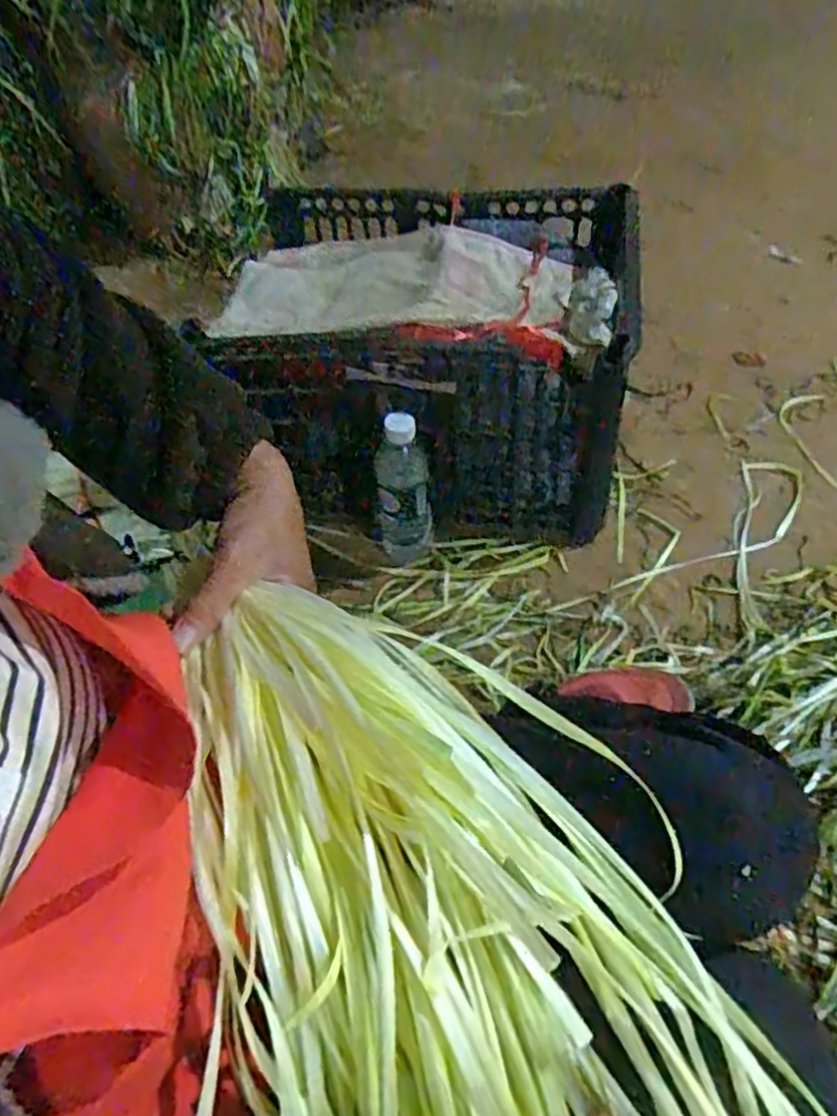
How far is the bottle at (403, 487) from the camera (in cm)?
82.4
